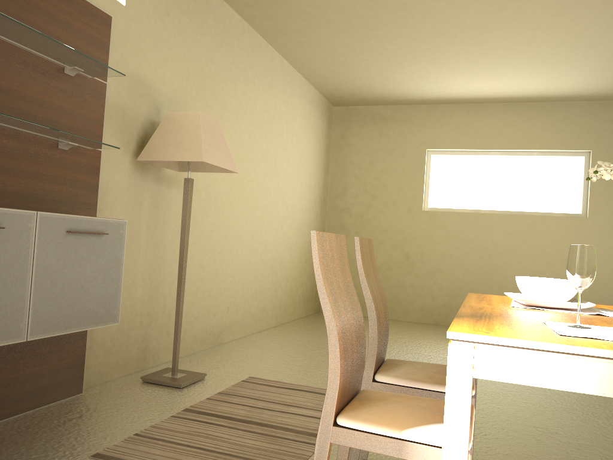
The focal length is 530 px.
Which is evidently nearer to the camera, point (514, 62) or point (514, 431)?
point (514, 431)

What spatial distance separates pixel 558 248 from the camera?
669 centimetres

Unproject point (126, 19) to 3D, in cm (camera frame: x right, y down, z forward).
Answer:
(-114, -134, 338)

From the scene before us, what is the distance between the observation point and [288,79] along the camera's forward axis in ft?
19.8

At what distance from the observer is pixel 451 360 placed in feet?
4.15

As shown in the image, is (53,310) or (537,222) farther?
(537,222)

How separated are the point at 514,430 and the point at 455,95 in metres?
4.81

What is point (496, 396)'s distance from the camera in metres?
3.72

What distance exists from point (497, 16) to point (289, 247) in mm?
3288

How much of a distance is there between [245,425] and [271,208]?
3.24m

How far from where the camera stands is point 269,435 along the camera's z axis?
2.67m

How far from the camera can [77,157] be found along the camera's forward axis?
2.99 metres

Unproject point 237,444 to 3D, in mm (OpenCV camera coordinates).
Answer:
(-325, 1017, 2515)

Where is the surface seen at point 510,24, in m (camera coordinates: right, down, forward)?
(1.77, -1.79, 4.61)

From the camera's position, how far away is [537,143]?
683cm

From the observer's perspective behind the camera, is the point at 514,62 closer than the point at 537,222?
Yes

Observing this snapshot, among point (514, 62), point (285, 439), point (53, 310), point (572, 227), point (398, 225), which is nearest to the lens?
point (53, 310)

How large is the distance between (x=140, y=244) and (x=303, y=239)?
334 cm

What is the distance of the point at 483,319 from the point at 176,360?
251cm

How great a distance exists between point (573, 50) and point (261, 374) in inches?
164

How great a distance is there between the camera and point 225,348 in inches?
186

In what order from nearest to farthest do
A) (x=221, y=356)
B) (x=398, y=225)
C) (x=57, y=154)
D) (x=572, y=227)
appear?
(x=57, y=154)
(x=221, y=356)
(x=572, y=227)
(x=398, y=225)

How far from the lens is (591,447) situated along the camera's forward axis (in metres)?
2.82
